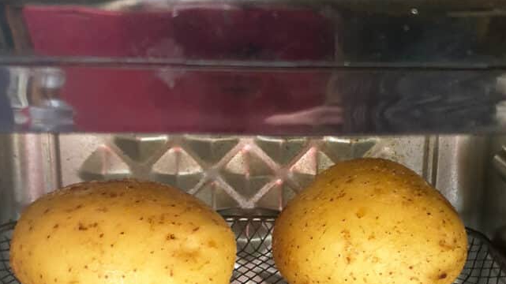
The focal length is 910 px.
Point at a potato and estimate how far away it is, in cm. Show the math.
Location: (125, 260)
Opposite edges: (13, 239), (230, 278)
Size in pixels = √((230 − 13)² + (278 − 239)²) = 220 px
True size ≈ 10.1 cm
Depth = focal length × true size ÷ size in pixels = 910 × 10.1 ÷ 220 = 41.8 cm
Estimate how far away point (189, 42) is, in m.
0.285
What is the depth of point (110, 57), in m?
0.285
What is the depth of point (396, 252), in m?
0.439
